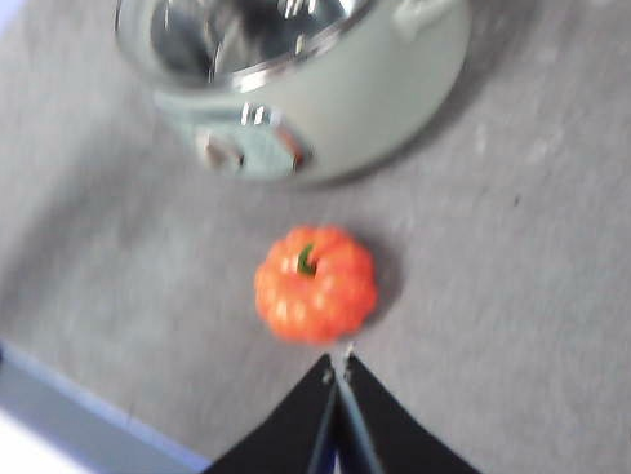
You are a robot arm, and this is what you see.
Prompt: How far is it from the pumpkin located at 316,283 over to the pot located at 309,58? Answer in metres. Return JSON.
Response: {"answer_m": 0.138}

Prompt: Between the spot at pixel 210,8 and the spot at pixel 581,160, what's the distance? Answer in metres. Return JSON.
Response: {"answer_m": 0.325}

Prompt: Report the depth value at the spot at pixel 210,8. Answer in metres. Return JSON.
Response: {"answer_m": 0.507}

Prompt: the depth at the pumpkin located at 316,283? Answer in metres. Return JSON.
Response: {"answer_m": 0.375}

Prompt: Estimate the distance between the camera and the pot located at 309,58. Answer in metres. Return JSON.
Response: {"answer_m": 0.344}

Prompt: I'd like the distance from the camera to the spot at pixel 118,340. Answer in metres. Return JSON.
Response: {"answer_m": 0.491}

